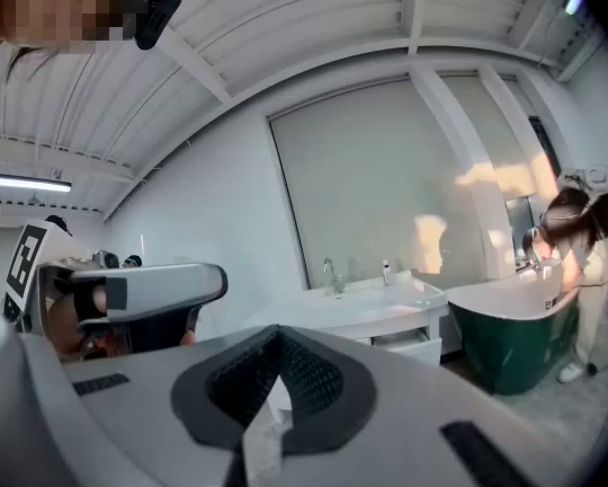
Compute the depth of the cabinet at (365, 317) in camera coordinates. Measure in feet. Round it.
2
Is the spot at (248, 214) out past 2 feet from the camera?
yes
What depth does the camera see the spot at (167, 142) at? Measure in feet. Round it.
5
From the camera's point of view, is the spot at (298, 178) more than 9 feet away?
no
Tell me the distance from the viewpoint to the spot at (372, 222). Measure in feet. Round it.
4
